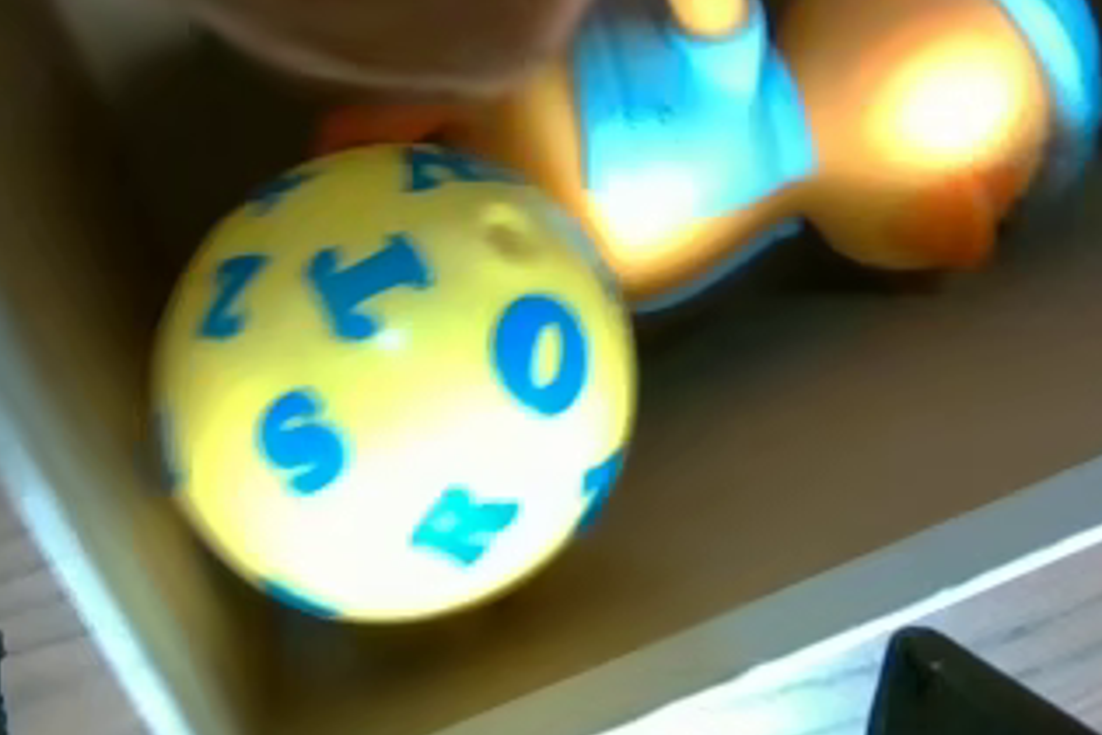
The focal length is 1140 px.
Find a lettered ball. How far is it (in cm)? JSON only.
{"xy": [393, 344], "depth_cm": 13.6}
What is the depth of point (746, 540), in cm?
14.8
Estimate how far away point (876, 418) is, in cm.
16.3
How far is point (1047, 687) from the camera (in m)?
0.257
